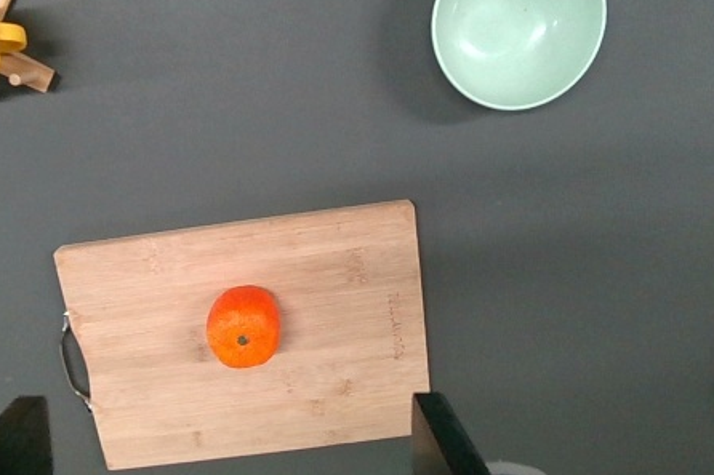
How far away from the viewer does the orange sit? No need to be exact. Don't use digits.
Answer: Fifty-three centimetres.
